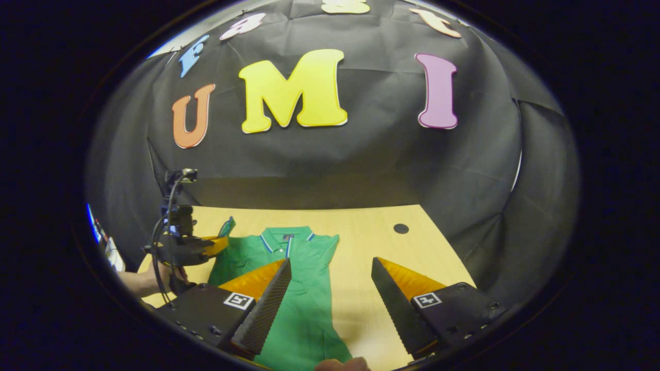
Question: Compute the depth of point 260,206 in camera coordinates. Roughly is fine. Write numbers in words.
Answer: Sixty-three centimetres.

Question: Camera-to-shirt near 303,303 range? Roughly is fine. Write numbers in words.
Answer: Twenty-eight centimetres.

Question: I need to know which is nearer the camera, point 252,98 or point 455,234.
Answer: Point 252,98.

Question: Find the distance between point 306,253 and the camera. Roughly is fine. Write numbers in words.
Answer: Forty-two centimetres.

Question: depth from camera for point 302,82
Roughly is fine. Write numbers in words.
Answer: Thirty-eight centimetres.

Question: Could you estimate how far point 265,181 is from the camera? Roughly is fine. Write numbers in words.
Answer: Fifty-four centimetres.

